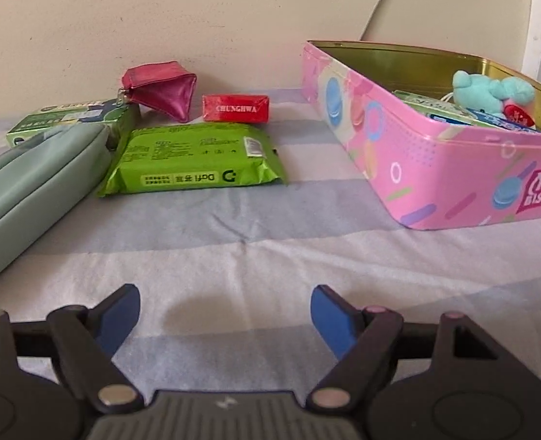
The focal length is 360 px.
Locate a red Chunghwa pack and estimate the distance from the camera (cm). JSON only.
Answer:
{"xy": [235, 108], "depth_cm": 29.3}

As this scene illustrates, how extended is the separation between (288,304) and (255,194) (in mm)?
98

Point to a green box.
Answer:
(68, 118)

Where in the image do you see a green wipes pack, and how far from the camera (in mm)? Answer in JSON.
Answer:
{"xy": [194, 161], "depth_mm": 239}

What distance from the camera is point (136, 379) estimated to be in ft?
0.445

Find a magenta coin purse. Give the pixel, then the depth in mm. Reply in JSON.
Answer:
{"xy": [165, 86], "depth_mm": 339}

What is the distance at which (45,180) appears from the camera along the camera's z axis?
0.653 ft

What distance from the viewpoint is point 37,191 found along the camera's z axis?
0.622 feet

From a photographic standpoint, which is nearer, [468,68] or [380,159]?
[380,159]

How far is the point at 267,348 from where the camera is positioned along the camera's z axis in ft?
0.504

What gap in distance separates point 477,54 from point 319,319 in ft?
1.943

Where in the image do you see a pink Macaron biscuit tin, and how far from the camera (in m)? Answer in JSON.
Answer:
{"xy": [402, 137], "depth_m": 0.208}

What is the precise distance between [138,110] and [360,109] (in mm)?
230

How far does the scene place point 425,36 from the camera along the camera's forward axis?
0.467 m

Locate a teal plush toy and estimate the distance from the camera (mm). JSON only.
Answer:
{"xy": [489, 89], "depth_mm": 338}

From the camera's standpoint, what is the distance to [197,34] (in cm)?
41.1

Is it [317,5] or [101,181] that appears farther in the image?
[317,5]

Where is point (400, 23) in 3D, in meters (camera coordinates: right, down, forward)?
(0.200, -0.281, 0.449)

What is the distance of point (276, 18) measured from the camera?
418 millimetres

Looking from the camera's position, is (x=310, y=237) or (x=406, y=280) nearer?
(x=406, y=280)

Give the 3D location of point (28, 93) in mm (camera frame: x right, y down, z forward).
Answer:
(-330, -176, 395)

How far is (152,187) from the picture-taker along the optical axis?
24.3 cm

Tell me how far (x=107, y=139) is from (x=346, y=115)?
20.6cm
